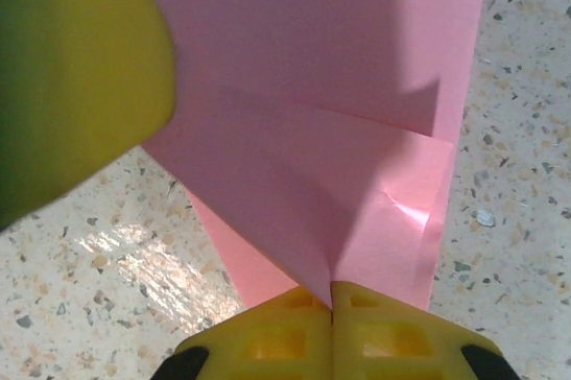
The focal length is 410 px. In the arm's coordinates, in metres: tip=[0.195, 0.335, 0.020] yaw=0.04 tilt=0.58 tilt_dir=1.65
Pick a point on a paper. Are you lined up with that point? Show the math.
Paper: pixel (322, 14)
Where the gripper would land: (334, 292)
Gap right in the image ≈ -0.002 m
Gap up in the image ≈ 0.070 m
Image right, in the arm's axes = (cos(yaw), sin(yaw)) = (cos(0.04), sin(0.04)) = (0.999, 0.040)
Image up, in the arm's axes = (-sin(yaw), cos(yaw)) = (-0.040, 0.999)
Move = gap right * image right + gap up * image up = -0.002 * (0.999, 0.040) + 0.070 * (-0.040, 0.999) = (-0.005, 0.070) m
Goal = tip + move = (0.195, 0.335) + (-0.005, 0.070) = (0.190, 0.405) m
Length of the move = sqrt((-0.005)^2 + 0.070^2) = 0.070 m
Lined up (within 0.02 m)? 0.070 >= 0.02, so no
